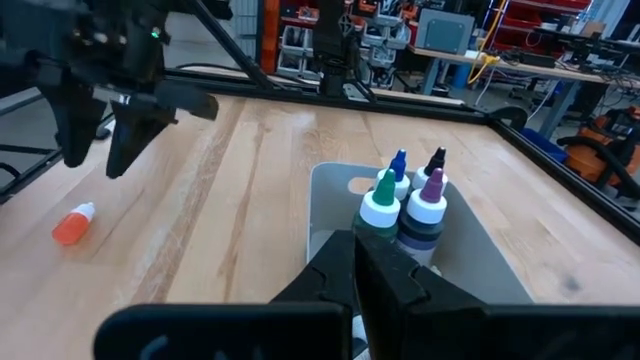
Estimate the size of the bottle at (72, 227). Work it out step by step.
Real span ≈ 4.6 cm
Opposite edges: (58, 242), (93, 206)
Span in the image = √((93 - 58)² + (242 - 206)²) = 50 px
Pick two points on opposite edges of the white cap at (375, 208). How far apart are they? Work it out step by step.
Real span ≈ 2.8 cm
Opposite edges: (361, 205), (398, 215)
Span in the image = √((398 - 361)² + (215 - 205)²) = 38 px
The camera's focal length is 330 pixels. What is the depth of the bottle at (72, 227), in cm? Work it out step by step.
Distance = focal length × real span / span in the image = 330 × 4.6 / 50 = 30.4 cm
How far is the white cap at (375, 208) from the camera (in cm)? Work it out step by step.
Distance = focal length × real span / span in the image = 330 × 2.8 / 38 = 24.3 cm
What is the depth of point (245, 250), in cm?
30.8
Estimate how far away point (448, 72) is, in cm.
374.1
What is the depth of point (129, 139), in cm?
28.1
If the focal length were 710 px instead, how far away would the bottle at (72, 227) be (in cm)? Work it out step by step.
Distance = focal length × real span / span in the image = 710 × 4.6 / 50 = 65.3 cm
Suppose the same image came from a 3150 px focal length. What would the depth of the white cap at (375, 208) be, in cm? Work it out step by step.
Distance = focal length × real span / span in the image = 3150 × 2.8 / 38 = 232.1 cm
